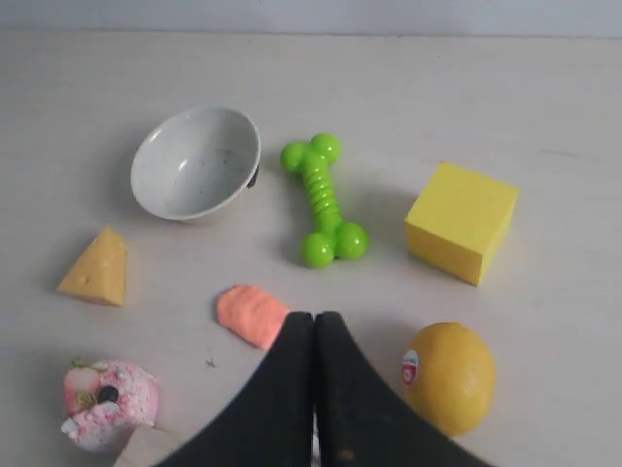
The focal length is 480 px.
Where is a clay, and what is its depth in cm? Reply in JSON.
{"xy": [250, 313], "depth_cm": 39.6}
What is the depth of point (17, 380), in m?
0.431
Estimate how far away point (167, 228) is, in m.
0.473
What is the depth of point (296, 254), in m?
0.425
